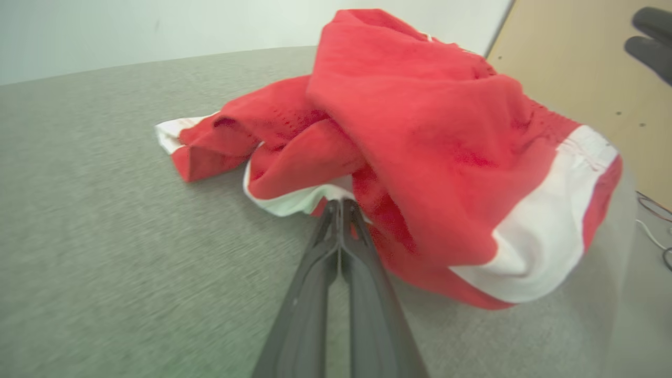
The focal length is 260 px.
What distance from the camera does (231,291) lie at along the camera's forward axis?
0.377 feet

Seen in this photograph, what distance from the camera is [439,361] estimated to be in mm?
120

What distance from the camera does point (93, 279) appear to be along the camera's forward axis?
10.4 centimetres

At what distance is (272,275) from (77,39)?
0.48 m

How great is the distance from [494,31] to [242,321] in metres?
1.50

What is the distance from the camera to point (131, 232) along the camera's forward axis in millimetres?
120

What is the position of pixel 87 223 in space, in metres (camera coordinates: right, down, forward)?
(-0.122, 0.011, 0.118)

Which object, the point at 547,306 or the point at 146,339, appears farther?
the point at 547,306

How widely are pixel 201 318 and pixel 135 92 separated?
0.21 m

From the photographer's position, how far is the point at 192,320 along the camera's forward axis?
0.341 ft

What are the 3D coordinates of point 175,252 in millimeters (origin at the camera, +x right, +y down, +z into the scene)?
(-77, 24, 120)

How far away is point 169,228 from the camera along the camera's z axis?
0.414 ft

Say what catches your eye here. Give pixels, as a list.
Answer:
- garment (430,158)

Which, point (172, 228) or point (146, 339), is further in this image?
point (172, 228)

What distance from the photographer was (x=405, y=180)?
79 millimetres

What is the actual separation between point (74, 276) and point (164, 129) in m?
0.10

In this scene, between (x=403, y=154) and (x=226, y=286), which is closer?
(x=403, y=154)

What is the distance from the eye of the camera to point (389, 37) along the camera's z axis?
12.8 cm
